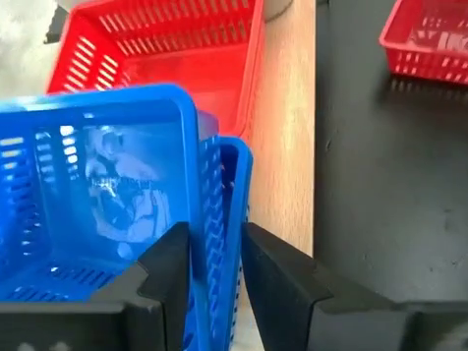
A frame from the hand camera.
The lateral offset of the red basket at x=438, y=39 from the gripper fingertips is 23.6 cm to the right.
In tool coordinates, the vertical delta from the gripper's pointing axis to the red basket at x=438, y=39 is 7.9 cm up.
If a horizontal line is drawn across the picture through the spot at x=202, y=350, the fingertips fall above it.
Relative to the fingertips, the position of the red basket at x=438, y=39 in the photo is higher.
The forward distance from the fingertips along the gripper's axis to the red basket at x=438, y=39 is 24.3 cm.
